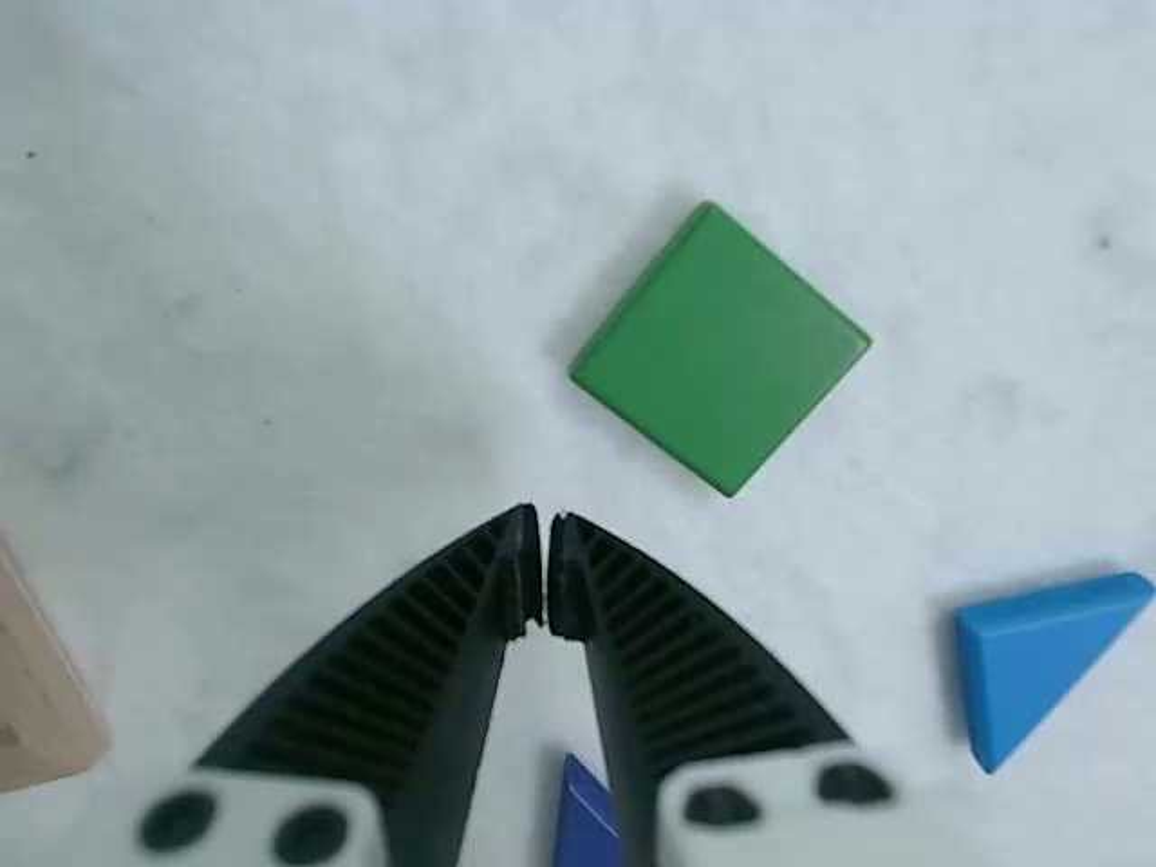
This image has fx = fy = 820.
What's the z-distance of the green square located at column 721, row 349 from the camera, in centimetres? 13.6 cm
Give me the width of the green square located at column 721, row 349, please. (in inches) 1.4 in
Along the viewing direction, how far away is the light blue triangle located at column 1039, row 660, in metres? 0.155 m
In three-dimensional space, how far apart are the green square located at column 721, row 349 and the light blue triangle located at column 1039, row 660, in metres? 0.087 m
